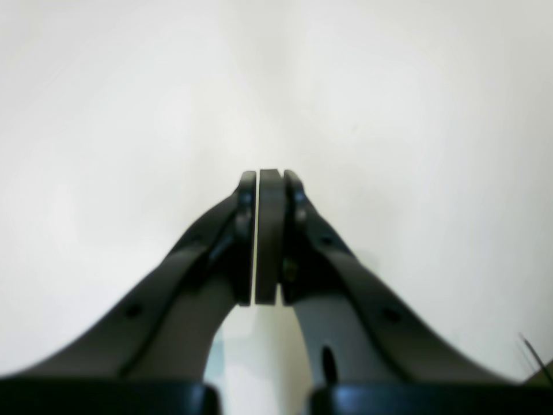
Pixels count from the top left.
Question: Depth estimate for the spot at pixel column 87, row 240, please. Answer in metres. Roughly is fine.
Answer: Somewhere near 0.18 m.

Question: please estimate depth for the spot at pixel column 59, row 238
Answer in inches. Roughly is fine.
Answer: It's about 7 in away.

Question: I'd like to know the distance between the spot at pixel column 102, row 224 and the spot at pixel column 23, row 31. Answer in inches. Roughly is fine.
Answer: Roughly 5 in.

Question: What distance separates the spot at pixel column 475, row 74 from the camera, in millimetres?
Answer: I'd say 257 mm.

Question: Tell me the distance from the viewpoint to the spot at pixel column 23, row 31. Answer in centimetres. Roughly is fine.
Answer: Estimated at 18 cm.

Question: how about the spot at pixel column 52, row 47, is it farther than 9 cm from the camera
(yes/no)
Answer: yes

